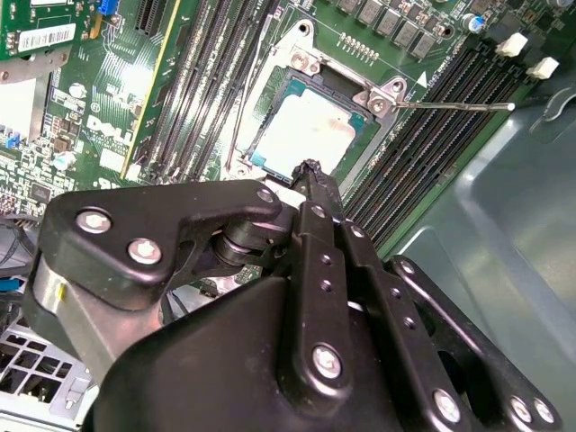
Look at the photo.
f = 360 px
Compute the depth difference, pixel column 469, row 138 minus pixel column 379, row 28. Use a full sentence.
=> From the viewpoint, pixel column 469, row 138 is farther than pixel column 379, row 28 by approximately 3.1 cm.
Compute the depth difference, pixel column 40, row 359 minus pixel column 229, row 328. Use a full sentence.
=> From the viewpoint, pixel column 40, row 359 is farther than pixel column 229, row 328 by approximately 17.1 cm.
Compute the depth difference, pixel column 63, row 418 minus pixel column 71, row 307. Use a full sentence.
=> From the viewpoint, pixel column 63, row 418 is farther than pixel column 71, row 307 by approximately 15.4 cm.
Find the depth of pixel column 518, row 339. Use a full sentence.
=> Along the camera's viewing axis, pixel column 518, row 339 is 14.0 cm out.
